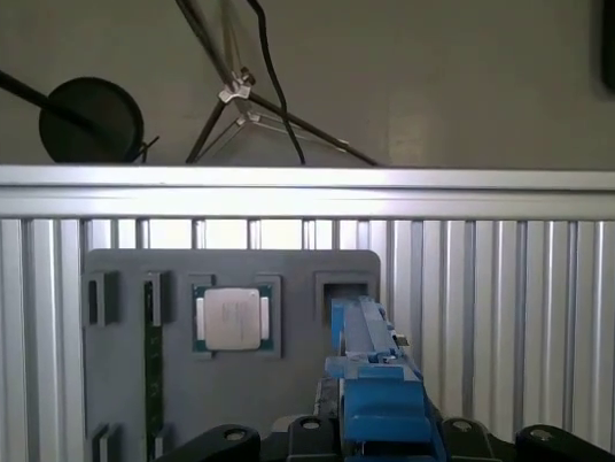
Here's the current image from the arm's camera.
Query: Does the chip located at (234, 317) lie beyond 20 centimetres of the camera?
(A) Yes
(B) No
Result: (A)
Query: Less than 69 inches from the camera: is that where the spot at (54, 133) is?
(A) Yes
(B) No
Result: (A)
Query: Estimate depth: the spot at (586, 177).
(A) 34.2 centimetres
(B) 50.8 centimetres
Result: (A)
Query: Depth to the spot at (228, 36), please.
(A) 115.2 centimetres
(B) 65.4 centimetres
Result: (A)
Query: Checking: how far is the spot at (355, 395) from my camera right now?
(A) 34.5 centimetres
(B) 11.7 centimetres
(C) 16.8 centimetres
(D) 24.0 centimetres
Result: (B)
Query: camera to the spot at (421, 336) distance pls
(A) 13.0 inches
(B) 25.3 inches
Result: (A)
